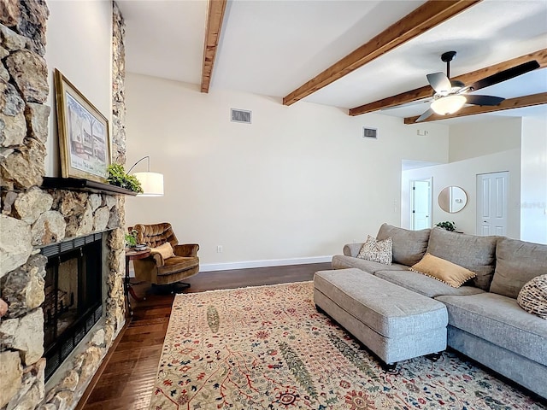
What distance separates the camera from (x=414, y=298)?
6.90ft

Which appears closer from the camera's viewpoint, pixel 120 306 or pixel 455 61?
pixel 120 306

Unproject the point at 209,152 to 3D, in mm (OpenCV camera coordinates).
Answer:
(-1130, -932, 4562)

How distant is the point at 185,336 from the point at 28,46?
2301 mm

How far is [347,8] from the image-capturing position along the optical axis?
2.58m

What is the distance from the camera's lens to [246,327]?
254cm

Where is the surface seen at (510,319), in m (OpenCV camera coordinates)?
(1.60, 0.77, 1.73)

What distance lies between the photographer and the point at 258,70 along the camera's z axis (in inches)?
154

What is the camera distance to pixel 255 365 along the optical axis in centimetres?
197

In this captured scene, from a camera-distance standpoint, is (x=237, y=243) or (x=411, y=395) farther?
(x=237, y=243)

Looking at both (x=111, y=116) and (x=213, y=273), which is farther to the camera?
(x=213, y=273)

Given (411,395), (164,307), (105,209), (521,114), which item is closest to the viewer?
(411,395)

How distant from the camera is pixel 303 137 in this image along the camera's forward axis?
5238mm

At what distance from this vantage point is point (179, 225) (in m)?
4.41

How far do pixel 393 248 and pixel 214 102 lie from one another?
3775mm

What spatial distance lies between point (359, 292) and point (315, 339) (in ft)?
1.91

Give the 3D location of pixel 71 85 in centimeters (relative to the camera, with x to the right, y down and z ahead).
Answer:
(-127, -75, 161)

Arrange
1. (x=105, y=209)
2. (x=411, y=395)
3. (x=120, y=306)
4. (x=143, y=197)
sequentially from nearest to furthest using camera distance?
(x=411, y=395), (x=105, y=209), (x=120, y=306), (x=143, y=197)

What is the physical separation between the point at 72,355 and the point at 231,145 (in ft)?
12.2

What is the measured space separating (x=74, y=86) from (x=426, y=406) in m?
3.02

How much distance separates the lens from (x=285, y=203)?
16.8 feet

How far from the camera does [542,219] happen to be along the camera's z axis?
17.9 feet

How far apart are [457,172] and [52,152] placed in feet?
25.9
